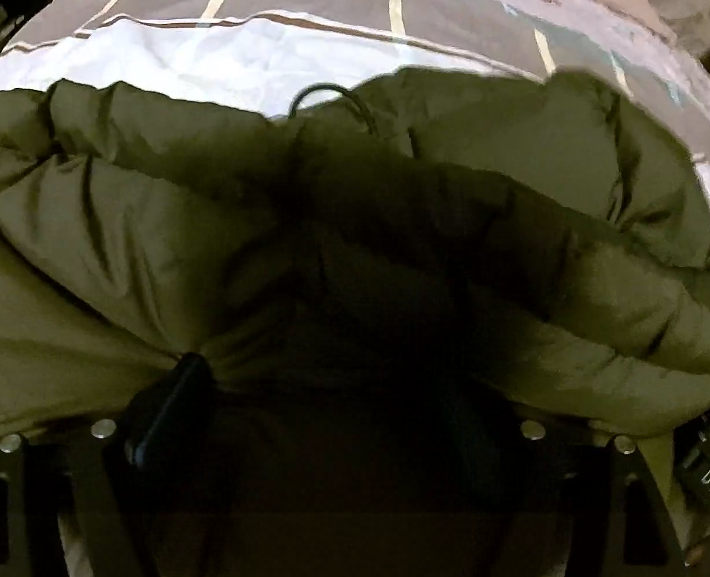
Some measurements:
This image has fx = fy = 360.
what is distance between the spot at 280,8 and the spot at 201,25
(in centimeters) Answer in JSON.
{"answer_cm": 8.4}
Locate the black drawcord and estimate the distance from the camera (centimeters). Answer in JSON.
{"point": [311, 89], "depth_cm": 23.0}
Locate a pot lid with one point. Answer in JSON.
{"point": null}
